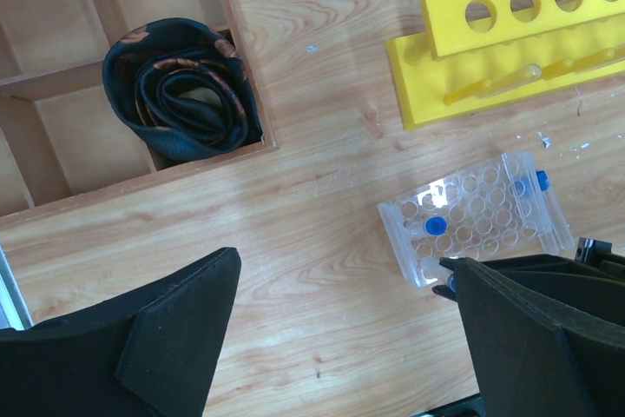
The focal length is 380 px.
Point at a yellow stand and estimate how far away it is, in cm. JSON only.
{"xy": [451, 86], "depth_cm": 32.0}
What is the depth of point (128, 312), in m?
0.082
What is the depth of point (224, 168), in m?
0.316
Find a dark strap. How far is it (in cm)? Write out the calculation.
Position in the image: (173, 62)
Endpoints: (116, 112), (243, 69)
Apparent size = √((243 - 116)² + (112 - 69)²) = 134 px
True size ≈ 8.5 cm
Distance = focal length · true size / apparent size = 380 · 8.5 / 134 = 24.1 cm
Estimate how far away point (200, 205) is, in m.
0.317
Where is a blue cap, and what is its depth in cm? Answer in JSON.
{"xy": [436, 225], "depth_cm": 25.8}
